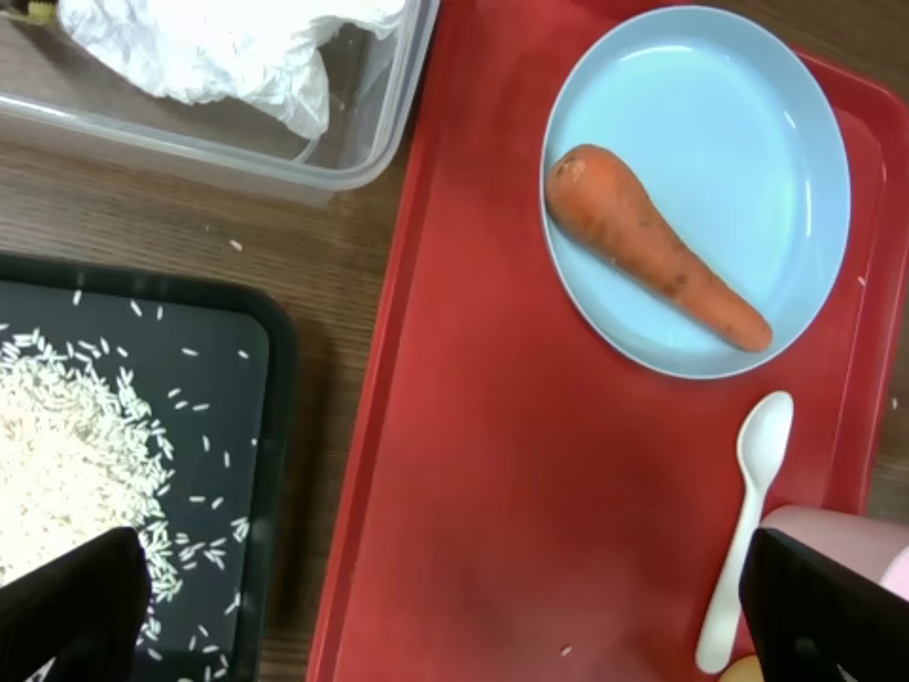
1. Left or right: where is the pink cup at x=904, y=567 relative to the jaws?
Right
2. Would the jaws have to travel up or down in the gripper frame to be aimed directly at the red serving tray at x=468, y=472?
Down
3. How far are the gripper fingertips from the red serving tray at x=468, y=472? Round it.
20 cm
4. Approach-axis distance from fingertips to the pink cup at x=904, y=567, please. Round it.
13 cm
